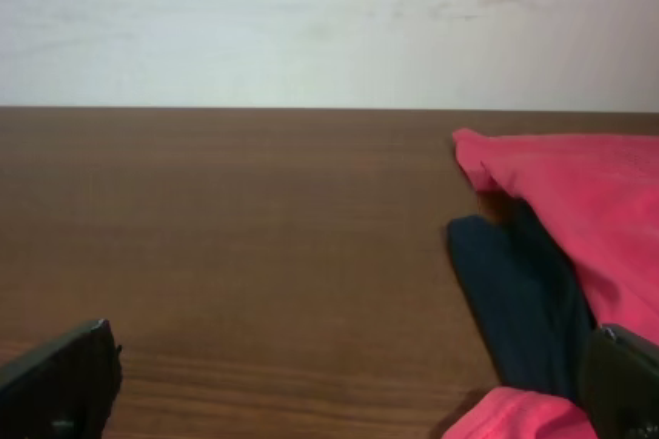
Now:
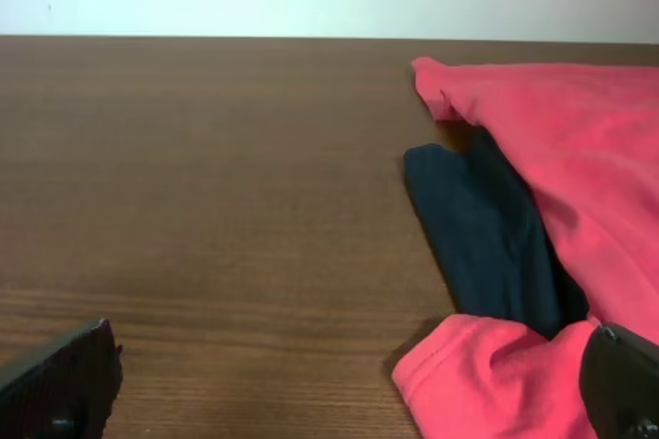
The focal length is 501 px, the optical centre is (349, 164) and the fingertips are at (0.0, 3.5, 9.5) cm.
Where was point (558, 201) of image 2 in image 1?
[599, 274]
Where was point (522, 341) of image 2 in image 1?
[567, 417]
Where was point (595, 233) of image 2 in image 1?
[637, 308]
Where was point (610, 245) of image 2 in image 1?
[654, 321]
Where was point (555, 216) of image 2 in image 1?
[596, 290]
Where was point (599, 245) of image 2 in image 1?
[642, 321]
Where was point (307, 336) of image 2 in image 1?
[354, 404]
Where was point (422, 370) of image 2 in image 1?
out of view
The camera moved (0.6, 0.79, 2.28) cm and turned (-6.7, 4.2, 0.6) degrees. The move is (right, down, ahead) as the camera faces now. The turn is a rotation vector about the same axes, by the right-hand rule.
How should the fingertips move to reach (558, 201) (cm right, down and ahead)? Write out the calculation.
Same point in image 1: (599, 274)
Lens distortion: small
Corrected for the turn = (599, 274) rotated by (6.7, -4.2, -0.6) degrees = (551, 209)
Parallax in y = 209 - 201 = 8 px, too small to triangulate
Depth by eye ≈ 30.5 cm
Right of the camera = (x - centre x) · depth / focal length = (558 - 349) · 30.5 / 501 = 12.7 cm
Down from the camera = (y - centre y) · depth / focal length = (201 - 164) · 30.5 / 501 = 2.3 cm
Offset = (right, down, depth) - fingertips = (12.7, 2.3, 30.5) - (0.0, 3.5, 9.5) = (12.7, -1.2, 21.0) cm
Between the fingers? no
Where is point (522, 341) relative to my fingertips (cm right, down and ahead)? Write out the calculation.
Same point in image 1: (567, 417)
Lens distortion: small
Corrected for the turn = (567, 417) rotated by (6.7, -4.2, -0.6) degrees = (517, 340)
Parallax in x = 517 - 522 = -5 px, too small to triangulate
Depth by eye ≈ 24.3 cm
Right of the camera = (x - centre x) · depth / focal length = (522 - 349) · 24.3 / 501 = 8.4 cm
Down from the camera = (y - centre y) · depth / focal length = (341 - 164) · 24.3 / 501 = 8.6 cm
Offset = (right, down, depth) - fingertips = (8.4, 8.6, 24.3) - (0.0, 3.5, 9.5) = (8.4, 5.1, 14.8) cm
Between the fingers? no
